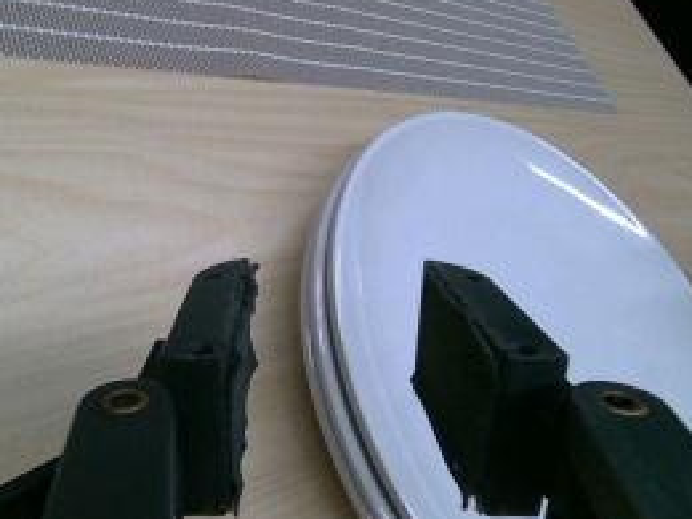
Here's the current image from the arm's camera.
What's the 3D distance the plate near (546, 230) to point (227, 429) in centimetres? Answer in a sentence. The 3D distance between the plate near (546, 230) and point (227, 429) comes to 22.3 centimetres.
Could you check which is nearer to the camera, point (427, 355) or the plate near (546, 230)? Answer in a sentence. Between the plate near (546, 230) and point (427, 355), the nearer to the camera turns out to be point (427, 355).
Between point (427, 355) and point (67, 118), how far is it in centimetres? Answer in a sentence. As the crow flies, point (67, 118) to point (427, 355) is 13.5 centimetres.
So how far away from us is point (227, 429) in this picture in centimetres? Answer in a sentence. From the lens, point (227, 429) is about 7.6 centimetres away.
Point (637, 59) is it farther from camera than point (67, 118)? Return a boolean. true
